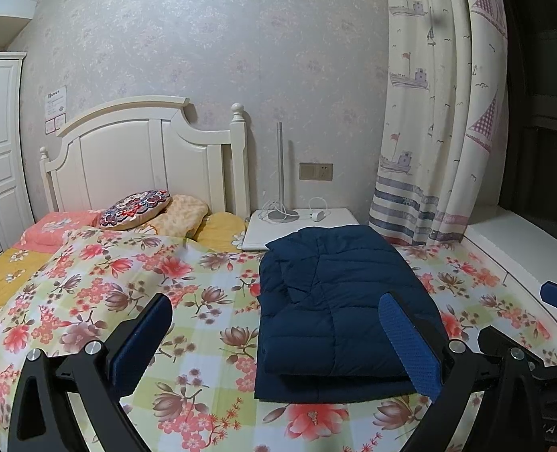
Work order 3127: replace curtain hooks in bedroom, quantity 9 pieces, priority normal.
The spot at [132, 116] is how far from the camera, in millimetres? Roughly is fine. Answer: Roughly 1078 millimeters from the viewpoint.
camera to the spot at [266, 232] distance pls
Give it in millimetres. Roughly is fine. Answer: It's about 1083 millimeters away.
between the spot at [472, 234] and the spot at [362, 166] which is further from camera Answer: That would be the spot at [362, 166].
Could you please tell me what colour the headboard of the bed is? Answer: The headboard is white.
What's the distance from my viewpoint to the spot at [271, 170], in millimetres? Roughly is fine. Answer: 1261 millimeters.
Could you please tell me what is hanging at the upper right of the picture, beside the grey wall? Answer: It is a light curtain printed with lighthouses and sailing boats.
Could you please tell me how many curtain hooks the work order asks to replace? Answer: The work order asks for 9 pieces.
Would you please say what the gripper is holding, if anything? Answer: Nothing; it looks empty.
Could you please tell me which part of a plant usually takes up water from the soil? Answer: The roots usually take up water from the soil.
